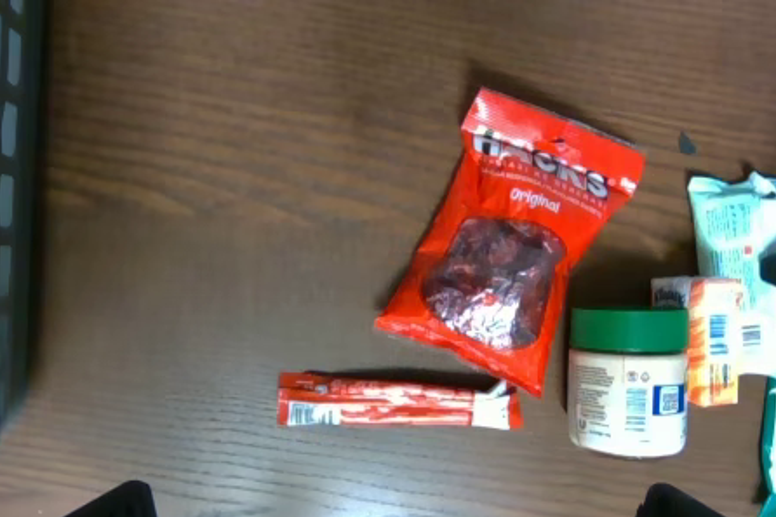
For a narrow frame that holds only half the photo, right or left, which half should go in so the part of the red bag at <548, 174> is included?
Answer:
right
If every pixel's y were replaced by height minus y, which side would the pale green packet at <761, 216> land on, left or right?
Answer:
right
